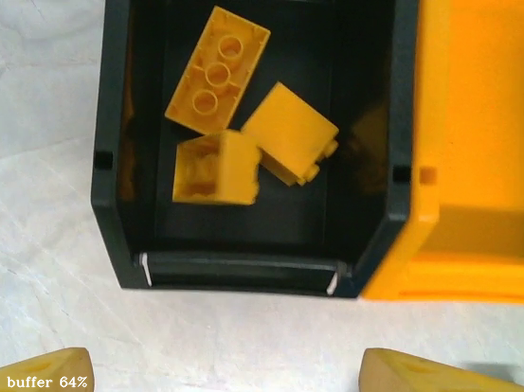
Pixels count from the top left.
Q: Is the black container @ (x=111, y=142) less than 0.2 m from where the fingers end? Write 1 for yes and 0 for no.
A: 1
